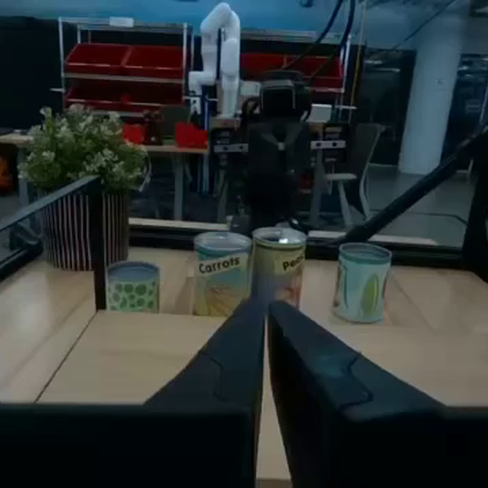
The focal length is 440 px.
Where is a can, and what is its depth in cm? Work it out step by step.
Pixel: (221, 290)
Edges: (195, 273), (248, 273)
Size in pixels = 248 - 195 = 53 px
Physical size: about 6.3 cm
Depth = focal length * physical size / size in pixels = 440 * 6.3 / 53 = 52.3 cm
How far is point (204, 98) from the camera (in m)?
2.732
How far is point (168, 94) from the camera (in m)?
3.869
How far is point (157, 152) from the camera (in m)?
2.894
